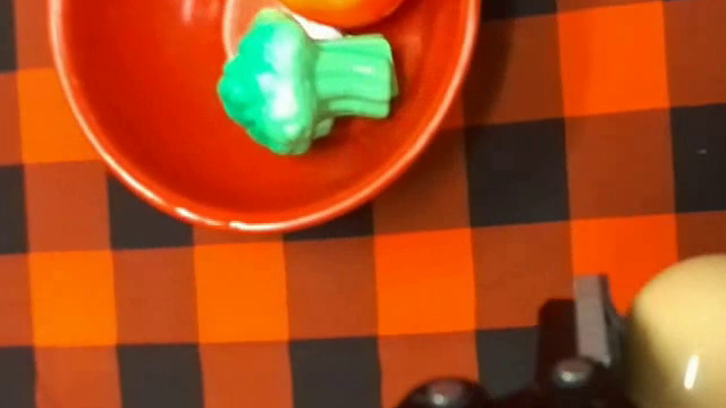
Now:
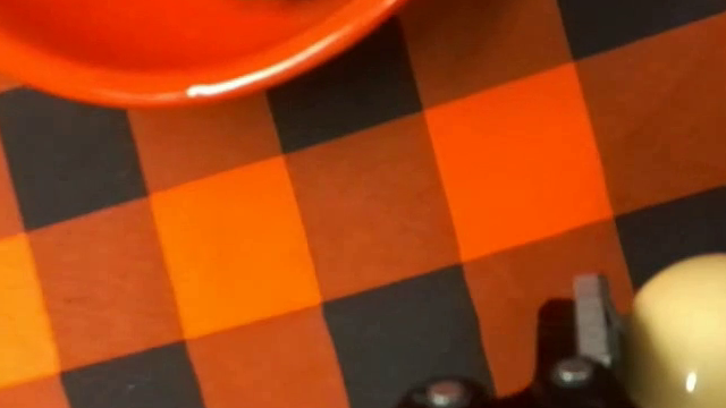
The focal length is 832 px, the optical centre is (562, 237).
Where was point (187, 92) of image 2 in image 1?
[231, 224]
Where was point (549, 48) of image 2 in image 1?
[458, 215]
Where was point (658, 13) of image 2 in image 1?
[526, 210]
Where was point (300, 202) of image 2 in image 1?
[288, 273]
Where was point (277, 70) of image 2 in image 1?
[282, 226]
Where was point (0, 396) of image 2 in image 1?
[74, 350]
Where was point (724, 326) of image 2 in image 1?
moved
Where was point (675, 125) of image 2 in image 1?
[523, 281]
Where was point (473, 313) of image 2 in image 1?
[380, 366]
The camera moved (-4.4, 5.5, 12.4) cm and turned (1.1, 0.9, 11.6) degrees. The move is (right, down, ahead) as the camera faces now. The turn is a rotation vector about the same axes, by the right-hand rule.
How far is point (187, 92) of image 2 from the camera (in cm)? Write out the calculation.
In image 1: (231, 224)
Lens distortion: small
Corrected for the turn = (231, 224) rotated by (-1.1, -0.9, -11.6) degrees = (221, 308)
Parallax in y = 308 - 92 = 216 px
Pixels from centre = 308 - 237 = 71 px
Depth = (focal length * move down - pixels from centre * move ahead) / parallax = (832 * 5.5 - 71 * 12.4) / 216 = (4576 - 880.4) / 216 = 3695.6 / 216 = 17.1 cm
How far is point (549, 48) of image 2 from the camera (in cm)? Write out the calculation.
In image 1: (458, 215)
Lens distortion: small
Corrected for the turn = (458, 215) rotated by (-1.1, -0.9, -11.6) degrees = (444, 254)
Parallax in y = 254 - 48 = 206 px
Pixels from centre = 254 - 237 = 17 px
Depth = (focal length * move down - pixels from centre * move ahead) / parallax = (832 * 5.5 - 17 * 12.4) / 206 = (4576 - 210.8) / 206 = 4365.2 / 206 = 21.2 cm
